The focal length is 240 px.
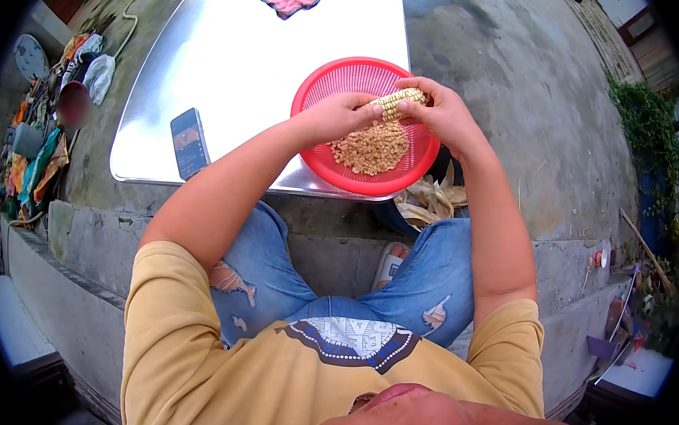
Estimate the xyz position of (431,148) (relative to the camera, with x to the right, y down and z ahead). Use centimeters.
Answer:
(15.7, -10.7, 37.6)

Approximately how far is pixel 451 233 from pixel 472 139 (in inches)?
7.17

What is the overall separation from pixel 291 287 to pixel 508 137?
4.303 ft

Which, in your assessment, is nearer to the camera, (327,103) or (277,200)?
(327,103)

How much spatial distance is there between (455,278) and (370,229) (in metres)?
0.627

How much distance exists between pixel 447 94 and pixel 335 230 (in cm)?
74.4

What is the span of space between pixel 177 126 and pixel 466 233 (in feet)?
2.045

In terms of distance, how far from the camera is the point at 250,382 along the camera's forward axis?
160mm

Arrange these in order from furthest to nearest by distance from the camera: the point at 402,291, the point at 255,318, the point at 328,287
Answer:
1. the point at 328,287
2. the point at 402,291
3. the point at 255,318

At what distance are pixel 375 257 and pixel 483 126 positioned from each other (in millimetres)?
913

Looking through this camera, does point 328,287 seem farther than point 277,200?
No

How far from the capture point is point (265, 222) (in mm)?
370

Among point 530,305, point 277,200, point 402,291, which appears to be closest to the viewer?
point 530,305

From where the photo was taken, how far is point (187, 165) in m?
0.417

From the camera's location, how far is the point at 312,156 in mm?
366

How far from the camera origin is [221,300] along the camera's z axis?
1.053ft

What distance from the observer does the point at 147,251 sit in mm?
189

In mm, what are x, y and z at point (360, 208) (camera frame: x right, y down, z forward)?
(86, -18, 981)

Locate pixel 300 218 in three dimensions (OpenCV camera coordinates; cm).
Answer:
(-15.9, 2.5, 96.0)

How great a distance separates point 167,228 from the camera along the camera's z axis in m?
0.212

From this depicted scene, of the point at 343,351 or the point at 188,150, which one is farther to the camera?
the point at 188,150

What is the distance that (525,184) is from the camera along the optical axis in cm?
101.0

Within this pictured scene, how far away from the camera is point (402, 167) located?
1.462 ft
